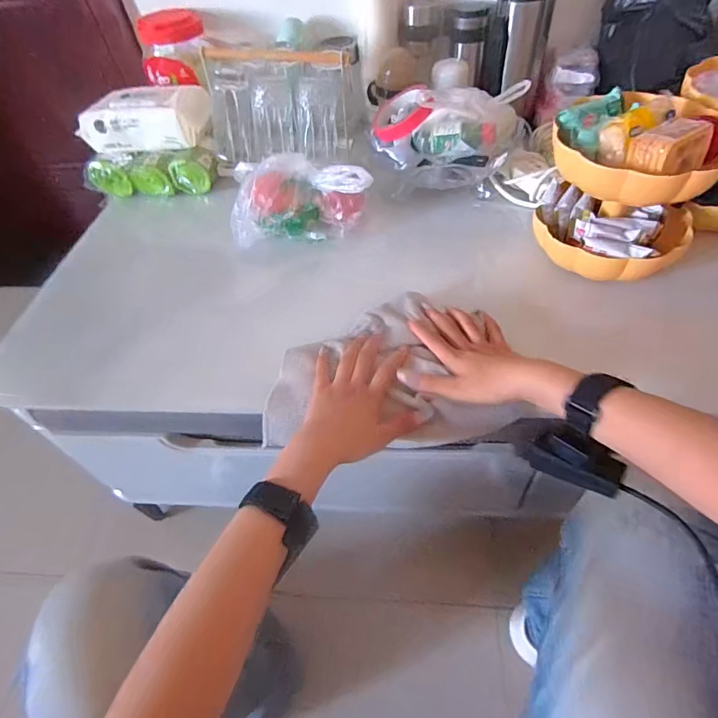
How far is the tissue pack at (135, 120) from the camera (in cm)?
76.8
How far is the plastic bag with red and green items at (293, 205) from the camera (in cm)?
65.5
